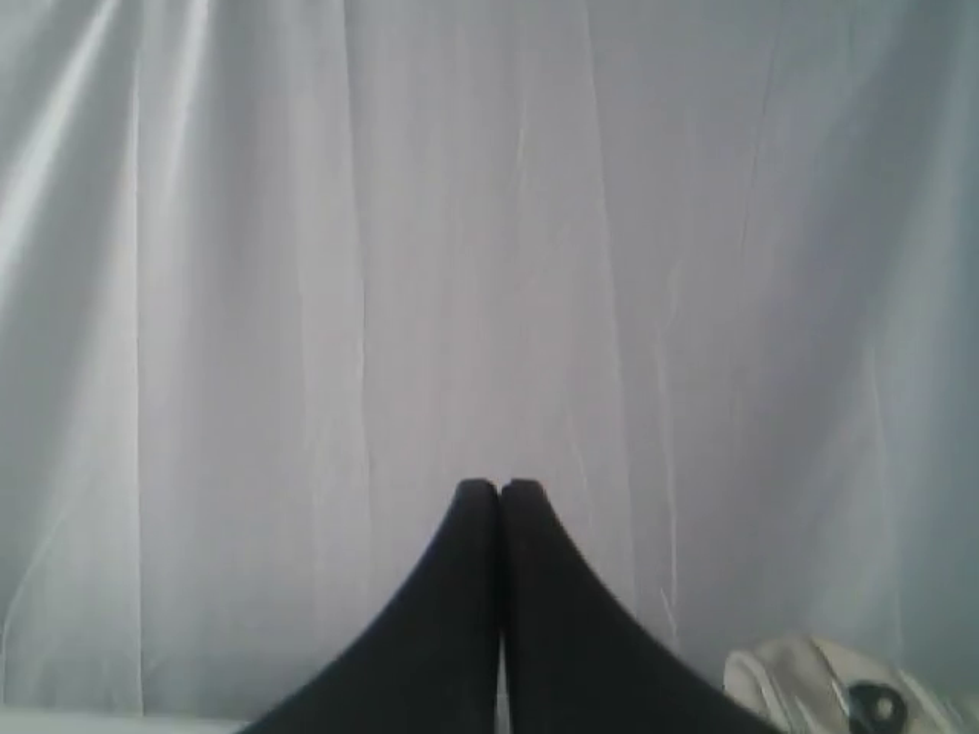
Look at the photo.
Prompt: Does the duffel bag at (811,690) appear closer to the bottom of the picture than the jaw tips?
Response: Yes

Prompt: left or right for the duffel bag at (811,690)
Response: Right

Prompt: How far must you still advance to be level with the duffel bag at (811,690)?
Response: Around 21.9cm

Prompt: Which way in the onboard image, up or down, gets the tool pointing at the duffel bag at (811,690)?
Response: Down

